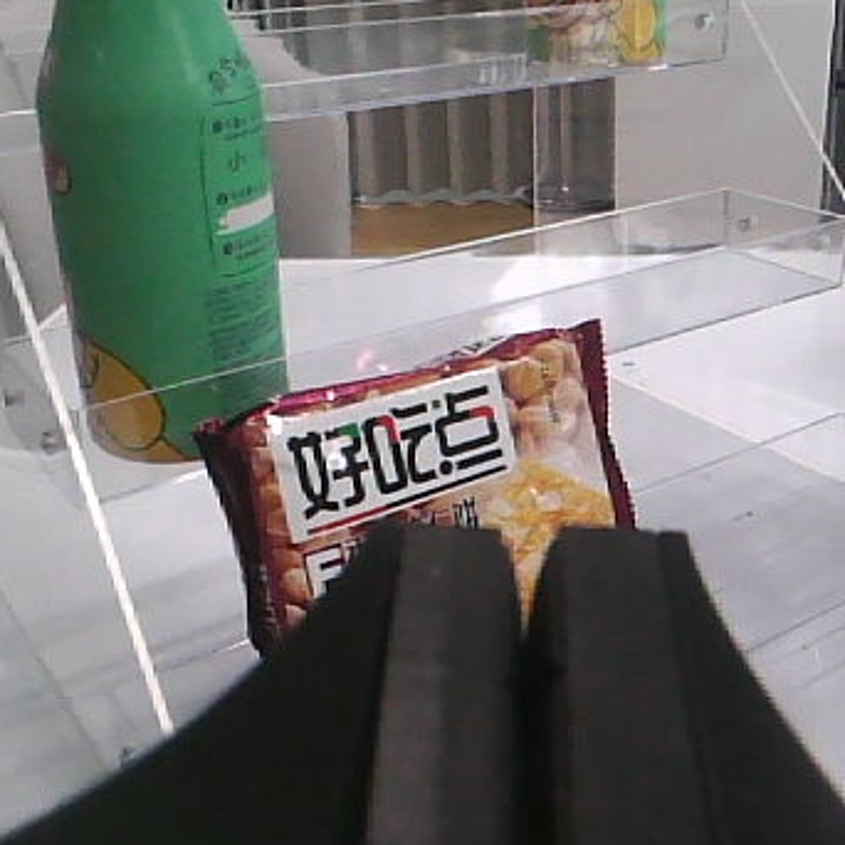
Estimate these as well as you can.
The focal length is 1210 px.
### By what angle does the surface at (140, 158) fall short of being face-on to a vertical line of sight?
approx. 89 degrees

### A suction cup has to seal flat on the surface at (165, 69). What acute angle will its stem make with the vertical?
approx. 70 degrees

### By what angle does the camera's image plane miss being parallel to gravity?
approx. 24 degrees

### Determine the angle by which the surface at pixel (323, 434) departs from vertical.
approx. 28 degrees

